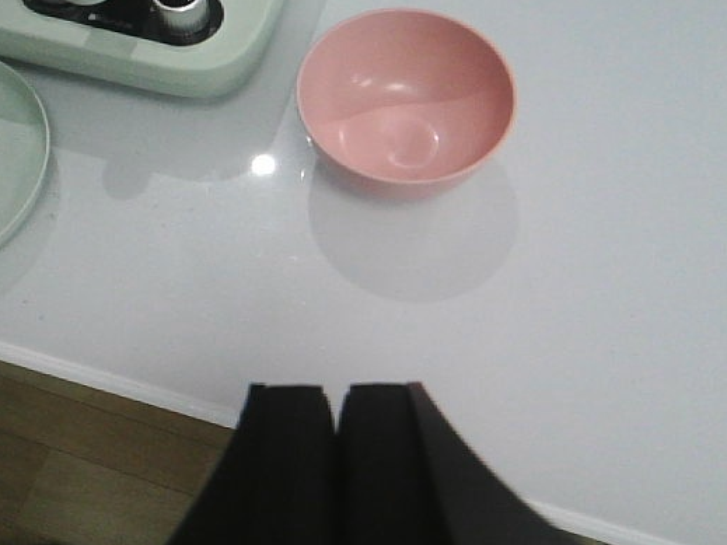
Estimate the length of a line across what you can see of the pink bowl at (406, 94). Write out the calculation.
Real size ≈ 13.2 cm
Edge pixels: (297, 81), (512, 113)
Size in pixels = sqrt((512 - 297)^2 + (113 - 81)^2) = 217 px
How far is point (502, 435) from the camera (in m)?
0.386
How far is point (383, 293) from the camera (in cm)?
42.4
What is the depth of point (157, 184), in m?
0.457
